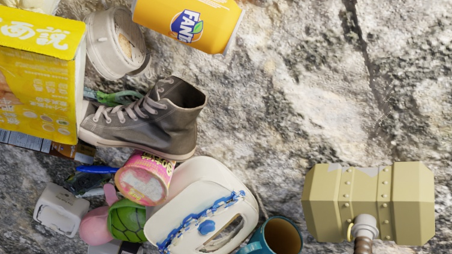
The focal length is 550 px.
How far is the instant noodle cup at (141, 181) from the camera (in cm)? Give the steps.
Edges: (114, 175), (168, 191)
Physical size: about 9.8 cm
Size in pixels = sqrt((168 - 114)^2 + (191 - 175)^2) = 56 px
Depth = focal length * physical size / size in pixels = 550 * 9.8 / 56 = 96.2 cm
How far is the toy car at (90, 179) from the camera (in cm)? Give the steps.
Edges: (62, 186), (111, 167)
Physical size: about 10.6 cm
Size in pixels = sqrt((111 - 62)^2 + (186 - 167)^2) = 53 px
Depth = focal length * physical size / size in pixels = 550 * 10.6 / 53 = 110.0 cm
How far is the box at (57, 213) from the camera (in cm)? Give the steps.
Edges: (38, 198), (80, 220)
Physical size: about 10.4 cm
Size in pixels = sqrt((80 - 38)^2 + (220 - 198)^2) = 47 px
Depth = focal length * physical size / size in pixels = 550 * 10.4 / 47 = 121.7 cm
